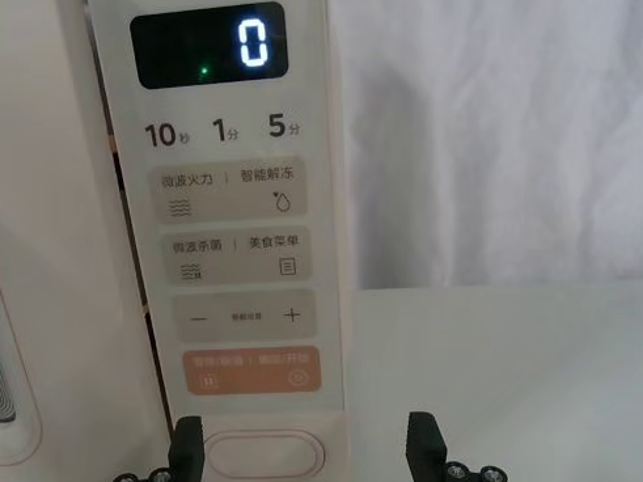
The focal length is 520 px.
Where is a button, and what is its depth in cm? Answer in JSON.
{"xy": [266, 455], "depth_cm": 23.9}
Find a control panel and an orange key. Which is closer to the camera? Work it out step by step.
Control panel: at (241, 177), depth ≈ 19.1 cm
Orange key: at (252, 372), depth ≈ 22.2 cm
Comparison: 19.1 < 22.2
Answer: control panel
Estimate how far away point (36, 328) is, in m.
0.22
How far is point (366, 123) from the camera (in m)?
0.51
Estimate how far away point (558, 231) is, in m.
0.53
